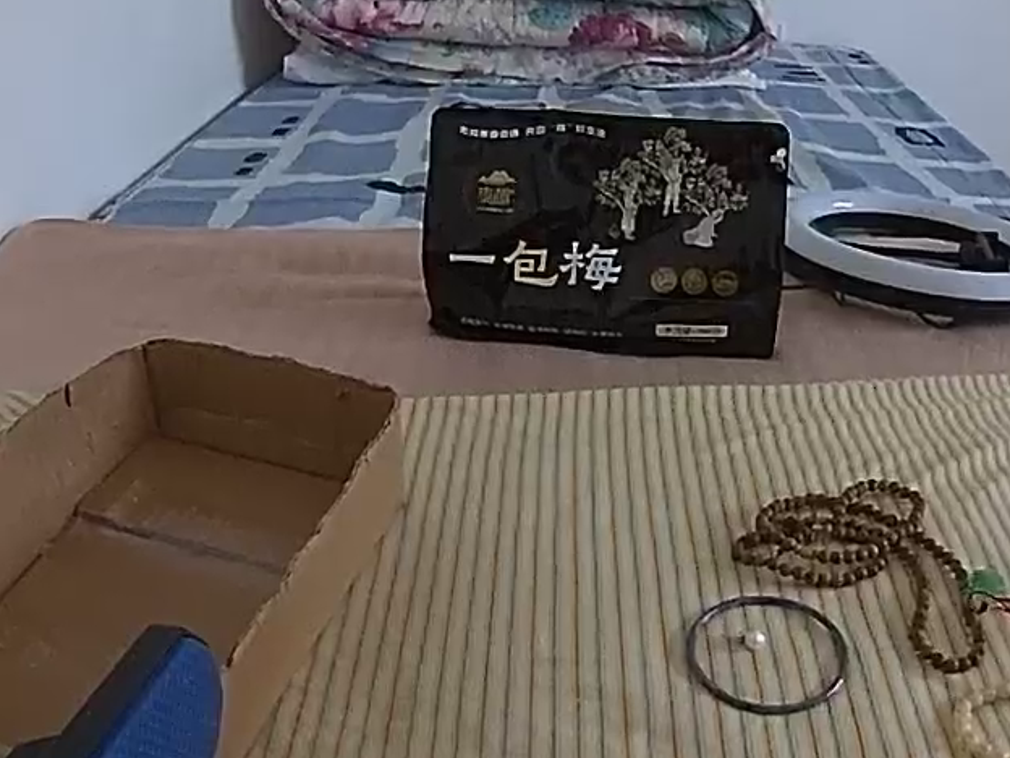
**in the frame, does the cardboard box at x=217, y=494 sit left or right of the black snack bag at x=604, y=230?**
left

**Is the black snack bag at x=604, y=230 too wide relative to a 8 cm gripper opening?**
yes

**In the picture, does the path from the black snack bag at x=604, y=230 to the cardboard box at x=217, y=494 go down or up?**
down

